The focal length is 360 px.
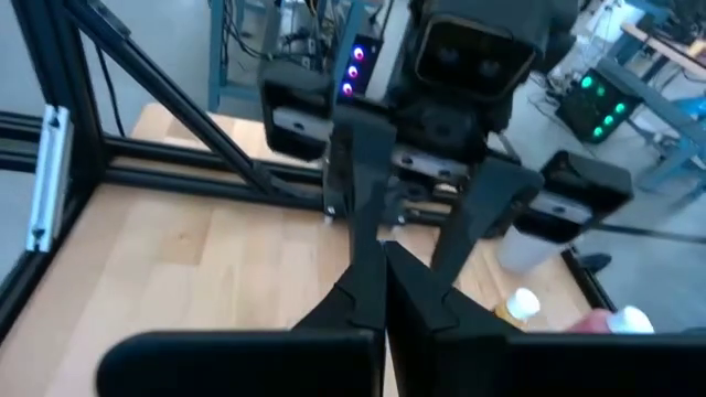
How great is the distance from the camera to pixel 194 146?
1.752ft

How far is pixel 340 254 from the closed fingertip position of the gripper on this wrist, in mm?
380

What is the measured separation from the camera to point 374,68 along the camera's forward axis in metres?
2.317

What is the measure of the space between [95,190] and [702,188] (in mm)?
4141

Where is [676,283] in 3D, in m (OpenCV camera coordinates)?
(1.883, 0.511, 2.057)

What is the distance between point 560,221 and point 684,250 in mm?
2997

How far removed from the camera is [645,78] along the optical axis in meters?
3.141

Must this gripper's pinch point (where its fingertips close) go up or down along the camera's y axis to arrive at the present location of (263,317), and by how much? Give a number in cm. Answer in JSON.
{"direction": "down", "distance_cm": 11.5}

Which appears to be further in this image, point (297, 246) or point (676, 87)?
point (676, 87)

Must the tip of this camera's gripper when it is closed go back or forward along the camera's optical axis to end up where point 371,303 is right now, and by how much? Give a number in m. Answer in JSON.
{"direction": "back", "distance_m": 0.041}

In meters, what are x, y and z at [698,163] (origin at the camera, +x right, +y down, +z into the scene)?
(2.775, -0.255, 2.841)

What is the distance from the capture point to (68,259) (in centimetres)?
37.8

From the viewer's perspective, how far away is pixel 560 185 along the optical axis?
6.73 inches

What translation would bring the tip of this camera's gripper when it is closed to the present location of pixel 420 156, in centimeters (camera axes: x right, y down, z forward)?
(2.5, -3.9, 7.4)

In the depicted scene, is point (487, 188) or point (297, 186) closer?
point (487, 188)

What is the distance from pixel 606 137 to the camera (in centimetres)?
312.5

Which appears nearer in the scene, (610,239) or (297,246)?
(297,246)

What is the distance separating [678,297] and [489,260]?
2.186 metres

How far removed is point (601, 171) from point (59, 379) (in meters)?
0.427

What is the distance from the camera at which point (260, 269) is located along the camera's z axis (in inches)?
17.07

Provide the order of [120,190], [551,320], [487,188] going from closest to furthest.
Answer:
[487,188] < [120,190] < [551,320]

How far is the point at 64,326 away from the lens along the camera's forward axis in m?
0.334

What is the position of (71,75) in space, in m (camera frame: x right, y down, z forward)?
(-0.283, -0.121, 0.358)

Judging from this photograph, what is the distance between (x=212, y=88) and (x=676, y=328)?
257.7 cm

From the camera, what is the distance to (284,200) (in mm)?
505

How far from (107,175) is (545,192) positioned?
1.618 ft

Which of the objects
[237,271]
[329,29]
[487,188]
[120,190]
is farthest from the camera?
[329,29]
